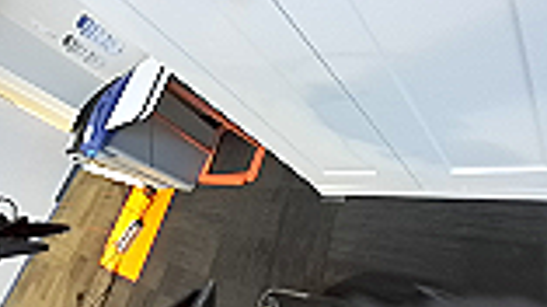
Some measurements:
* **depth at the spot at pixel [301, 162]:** 43.1 inches.
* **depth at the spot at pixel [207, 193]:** 69.8 inches.
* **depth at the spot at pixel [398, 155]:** 33.7 inches.
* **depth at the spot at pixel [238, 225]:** 58.8 inches.
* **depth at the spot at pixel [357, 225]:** 44.5 inches.
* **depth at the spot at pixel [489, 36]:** 18.3 inches.
